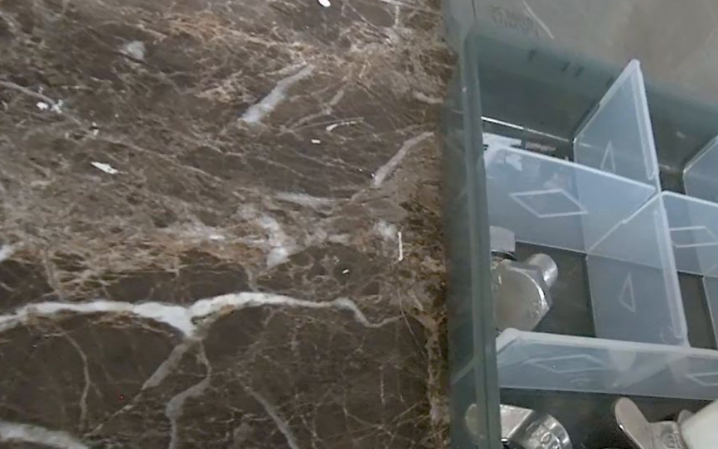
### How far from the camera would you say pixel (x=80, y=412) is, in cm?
Around 19.0cm

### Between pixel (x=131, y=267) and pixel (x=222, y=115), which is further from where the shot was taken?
Pixel (x=222, y=115)

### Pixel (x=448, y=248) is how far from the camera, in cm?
Around 23.1cm

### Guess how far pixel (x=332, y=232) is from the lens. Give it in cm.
Around 23.4cm

